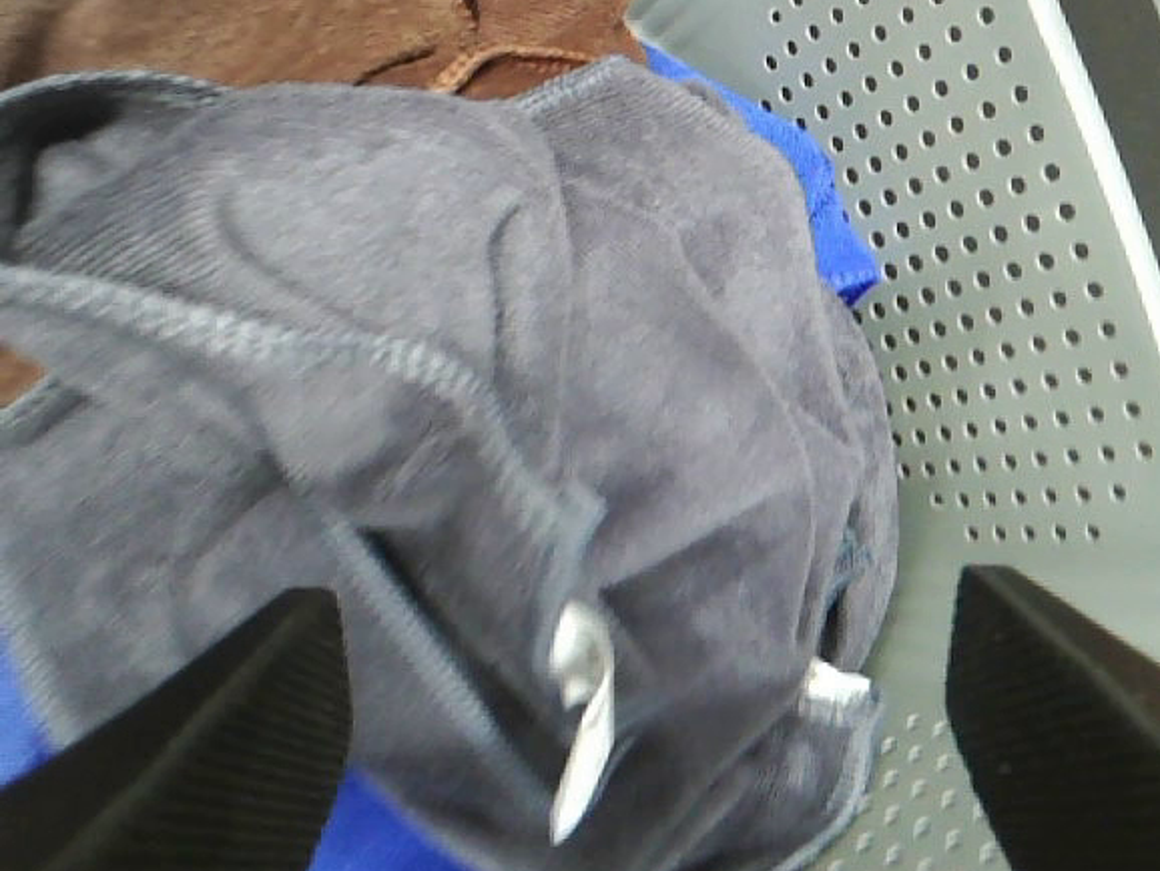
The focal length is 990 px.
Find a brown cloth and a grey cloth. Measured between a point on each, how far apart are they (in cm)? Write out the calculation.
Brown cloth: at (478, 25), depth ≈ 22.8 cm
Grey cloth: at (462, 366), depth ≈ 17.6 cm
Difference across the image ≈ 7.9 cm
Depth difference = 22.8 - 17.6 = 5.2 cm
Distance = sqrt(difference across the image^2 + depth difference^2) = sqrt(7.9^2 + 5.2^2) = 9.5 cm
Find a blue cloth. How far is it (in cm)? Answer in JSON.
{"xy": [845, 261], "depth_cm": 29.2}
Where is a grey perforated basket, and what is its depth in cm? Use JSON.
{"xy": [1068, 322], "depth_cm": 25.4}
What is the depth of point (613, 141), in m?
0.22
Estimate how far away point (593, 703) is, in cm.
16.2
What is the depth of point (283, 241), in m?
0.17
